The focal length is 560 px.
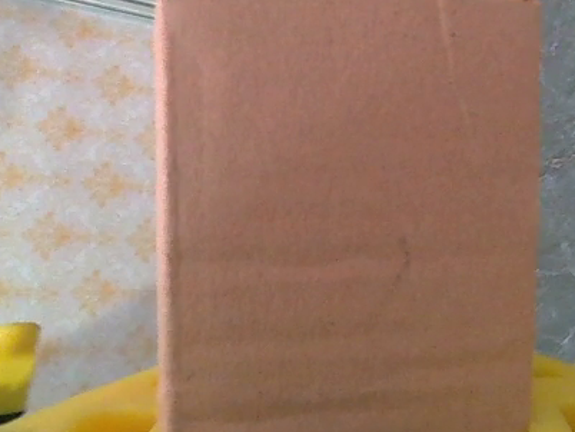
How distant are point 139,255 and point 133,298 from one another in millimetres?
58

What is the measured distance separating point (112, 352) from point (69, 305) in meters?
0.084

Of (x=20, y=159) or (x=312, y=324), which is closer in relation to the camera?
(x=312, y=324)

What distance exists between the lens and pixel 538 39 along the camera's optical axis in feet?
0.191

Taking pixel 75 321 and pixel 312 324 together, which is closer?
pixel 312 324

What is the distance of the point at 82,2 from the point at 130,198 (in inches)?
10.97

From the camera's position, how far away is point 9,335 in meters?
0.281

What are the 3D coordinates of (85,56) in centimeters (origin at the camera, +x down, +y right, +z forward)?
(-22.2, -27.9, 79.0)

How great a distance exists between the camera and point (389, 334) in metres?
0.062

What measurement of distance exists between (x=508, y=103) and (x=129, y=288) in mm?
782

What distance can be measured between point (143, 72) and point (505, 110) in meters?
0.820

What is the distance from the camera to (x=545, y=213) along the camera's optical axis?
290 millimetres

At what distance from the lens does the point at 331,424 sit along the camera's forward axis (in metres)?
0.064

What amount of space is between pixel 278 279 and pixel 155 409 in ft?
0.090

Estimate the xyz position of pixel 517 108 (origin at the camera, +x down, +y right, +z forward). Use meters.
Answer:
(-0.012, 0.026, 0.059)

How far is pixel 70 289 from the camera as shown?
768mm

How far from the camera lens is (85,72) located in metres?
0.789

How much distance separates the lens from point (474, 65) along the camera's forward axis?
5.8 centimetres

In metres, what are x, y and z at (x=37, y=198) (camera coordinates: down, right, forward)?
(-0.025, -0.319, 0.758)

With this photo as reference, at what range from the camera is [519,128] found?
0.060m

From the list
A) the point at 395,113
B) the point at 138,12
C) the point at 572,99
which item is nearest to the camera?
the point at 395,113

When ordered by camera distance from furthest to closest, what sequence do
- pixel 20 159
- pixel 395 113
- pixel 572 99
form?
pixel 20 159 → pixel 572 99 → pixel 395 113
